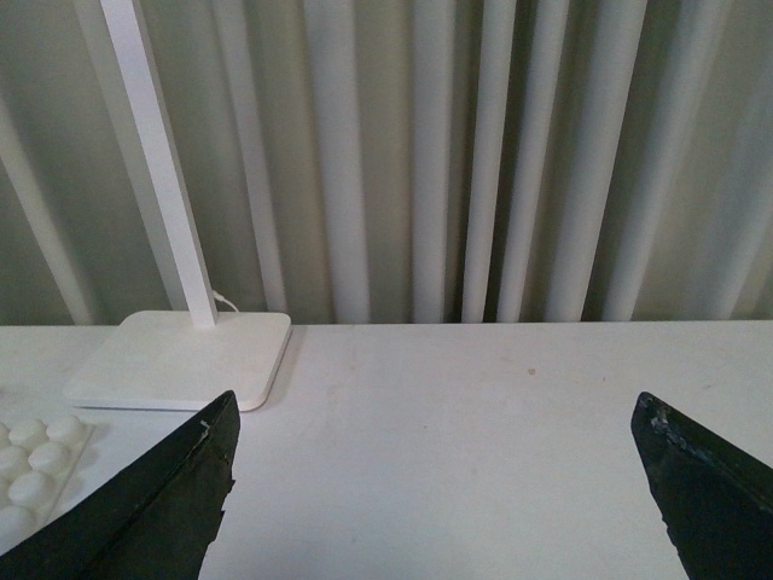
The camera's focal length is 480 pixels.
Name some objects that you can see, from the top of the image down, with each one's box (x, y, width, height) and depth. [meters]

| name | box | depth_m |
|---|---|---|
| white desk lamp | [65, 0, 225, 411] | 0.513 |
| white egg tray | [0, 416, 93, 139] | 0.392 |

